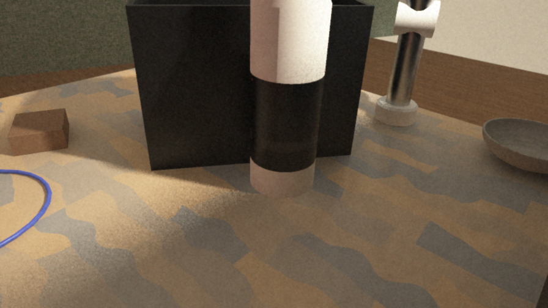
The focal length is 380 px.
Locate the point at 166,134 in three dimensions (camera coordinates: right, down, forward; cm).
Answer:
(-14.5, -2.7, 50.7)

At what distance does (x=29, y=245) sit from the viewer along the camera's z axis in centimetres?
40.0

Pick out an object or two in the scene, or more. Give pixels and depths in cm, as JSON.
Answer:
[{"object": "box", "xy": [39, 132], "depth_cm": 54.9}]

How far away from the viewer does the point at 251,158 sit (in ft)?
1.61

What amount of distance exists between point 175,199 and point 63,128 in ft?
0.77

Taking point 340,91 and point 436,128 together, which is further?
point 436,128

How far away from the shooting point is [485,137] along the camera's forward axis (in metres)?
0.58

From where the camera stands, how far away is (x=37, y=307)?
336 mm

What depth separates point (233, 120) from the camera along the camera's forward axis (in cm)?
51.7

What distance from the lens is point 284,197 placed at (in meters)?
0.49

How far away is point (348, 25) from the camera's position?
48.2cm

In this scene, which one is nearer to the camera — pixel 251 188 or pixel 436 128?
pixel 251 188

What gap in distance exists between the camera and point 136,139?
609mm

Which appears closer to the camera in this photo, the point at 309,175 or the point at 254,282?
the point at 254,282

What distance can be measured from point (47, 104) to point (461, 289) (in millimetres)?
742

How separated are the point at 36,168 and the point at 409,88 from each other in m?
0.60

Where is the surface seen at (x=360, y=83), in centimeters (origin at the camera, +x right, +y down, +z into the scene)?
(12.2, -9.9, 52.8)

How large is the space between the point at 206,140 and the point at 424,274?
0.32m
